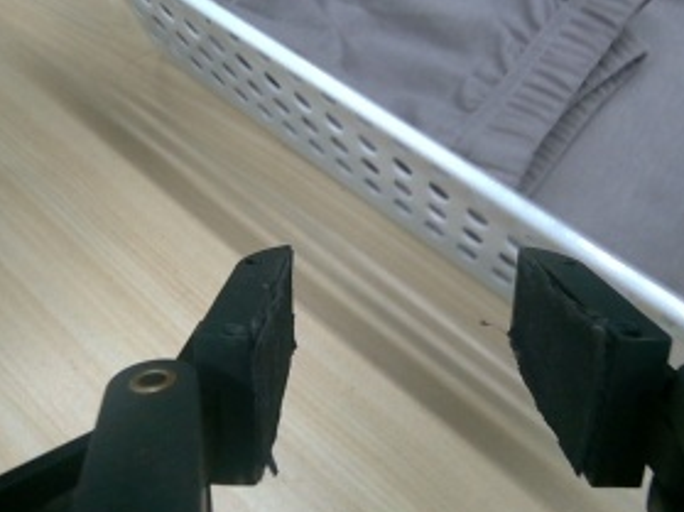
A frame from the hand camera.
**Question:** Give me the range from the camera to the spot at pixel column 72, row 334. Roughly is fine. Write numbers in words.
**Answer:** two hundred twenty-three millimetres

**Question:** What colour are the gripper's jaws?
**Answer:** Black or very dark

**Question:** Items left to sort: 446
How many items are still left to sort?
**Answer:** There are 446 items left to sort.

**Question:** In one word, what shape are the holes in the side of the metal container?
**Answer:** Oval

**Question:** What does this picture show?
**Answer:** A robot gripper's two jaws are open above a pale wood-grain surface, next to a perforated container holding grey fabric.

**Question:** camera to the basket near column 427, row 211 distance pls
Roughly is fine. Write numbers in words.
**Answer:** one hundred eighty-four millimetres

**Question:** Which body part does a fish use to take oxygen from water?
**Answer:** A fish uses its gills to take oxygen from water.

